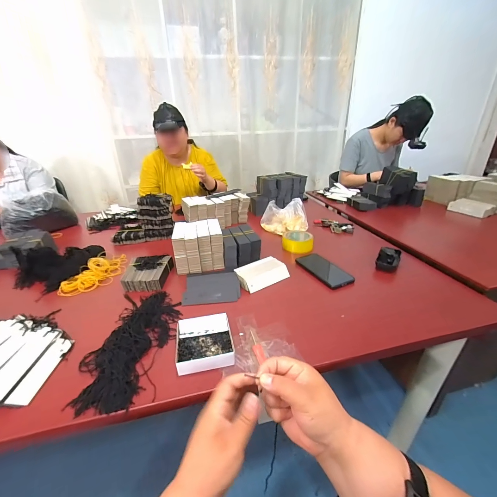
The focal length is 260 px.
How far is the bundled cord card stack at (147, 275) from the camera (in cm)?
70.0
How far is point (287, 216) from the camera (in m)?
0.913
